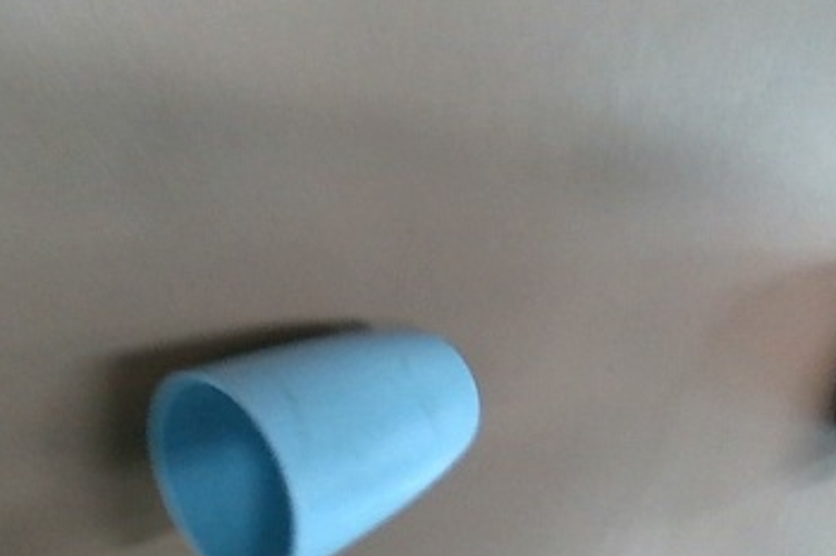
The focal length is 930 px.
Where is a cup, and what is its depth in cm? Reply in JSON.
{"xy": [311, 452], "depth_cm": 27.8}
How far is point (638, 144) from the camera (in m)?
0.441
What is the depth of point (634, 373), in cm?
52.4
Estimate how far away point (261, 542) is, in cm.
30.7
